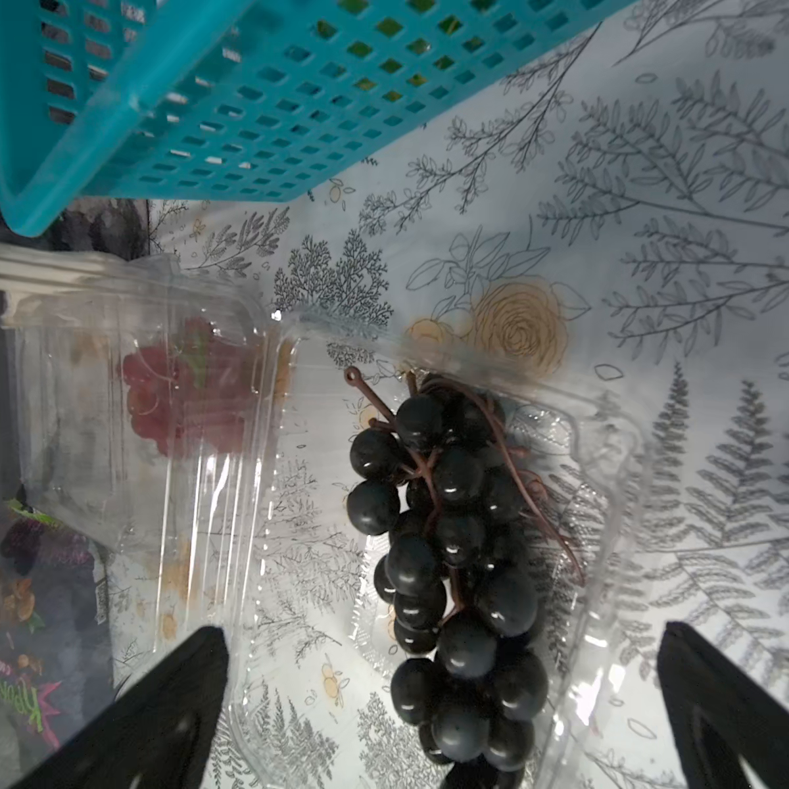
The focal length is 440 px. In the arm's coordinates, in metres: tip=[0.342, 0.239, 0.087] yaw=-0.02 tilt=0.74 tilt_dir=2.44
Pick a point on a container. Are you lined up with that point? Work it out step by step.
Container: pixel (249, 551)
Where the gripper would land, going straight down: (562, 547)
Offset right in the image ~ -0.192 m
Offset up in the image ~ -0.042 m
Image right, in the arm's axes = (cos(yaw), sin(yaw)) = (cos(-0.02), sin(-0.02)) = (1.000, -0.020)
Image up, in the arm's axes = (-sin(yaw), cos(yaw)) = (0.020, 1.000)
Move = offset right * image right + offset up * image up = -0.192 * (1.000, -0.020) + (-0.042) * (0.020, 1.000) = (-0.193, -0.038) m
Target = tip + move = (0.342, 0.239) + (-0.193, -0.038) = (0.149, 0.201) m
Length of the move = sqrt((-0.193)**2 + (-0.038)**2) = 0.197 m
Lined up (within 0.02 m)? 0.197 >= 0.02, so no
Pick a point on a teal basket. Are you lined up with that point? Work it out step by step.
Teal basket: pixel (188, 100)
Where the gripper would land, going straight down: (562, 547)
Offset right in the image ~ -0.078 m
Offset up in the image ~ 0.127 m
Image right, in the arm's axes = (cos(yaw), sin(yaw)) = (cos(-0.02), sin(-0.02)) = (1.000, -0.020)
Image up, in the arm's axes = (-sin(yaw), cos(yaw)) = (0.020, 1.000)
Move = offset right * image right + offset up * image up = -0.078 * (1.000, -0.020) + 0.127 * (0.020, 1.000) = (-0.075, 0.129) m
Target = tip + move = (0.342, 0.239) + (-0.075, 0.129) = (0.267, 0.368) m
Length of the move = sqrt((-0.075)**2 + 0.129**2) = 0.149 m
Lined up (within 0.02 m)? 0.149 >= 0.02, so no
